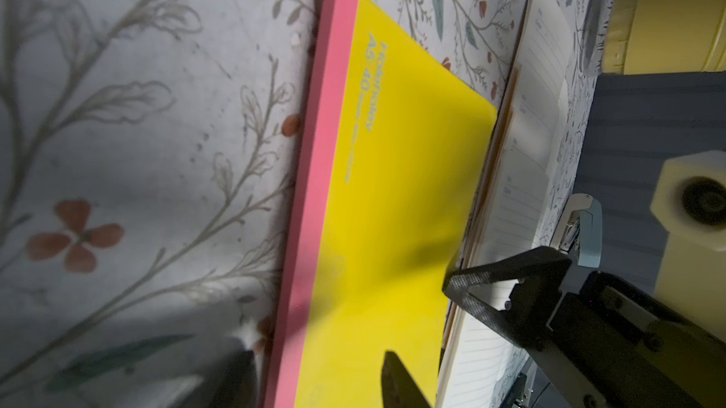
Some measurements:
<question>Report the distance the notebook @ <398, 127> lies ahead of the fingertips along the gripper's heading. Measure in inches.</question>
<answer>approximately 2.4 in</answer>
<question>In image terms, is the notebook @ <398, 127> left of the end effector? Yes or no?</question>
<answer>no</answer>
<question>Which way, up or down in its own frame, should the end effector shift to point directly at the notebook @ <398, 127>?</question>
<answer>up</answer>
